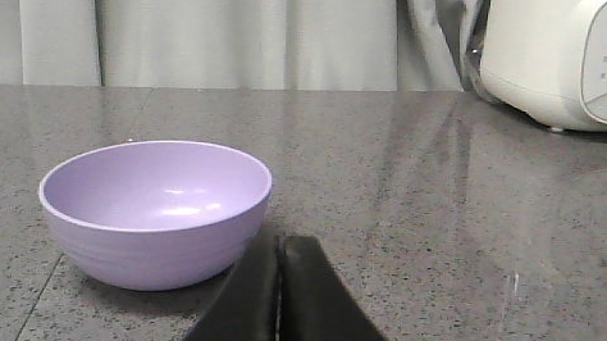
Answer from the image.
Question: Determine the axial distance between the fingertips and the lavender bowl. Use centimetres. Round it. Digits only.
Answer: 28

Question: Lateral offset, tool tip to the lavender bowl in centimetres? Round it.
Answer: left: 8

